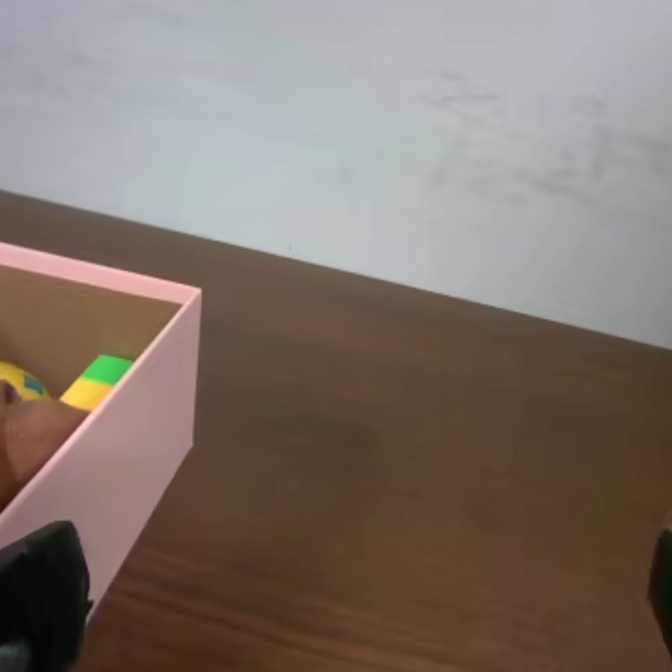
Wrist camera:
- lateral correction for the box at column 66, row 310: left: 6.6 inches
- gripper advance to level with the box at column 66, row 310: 8.9 inches
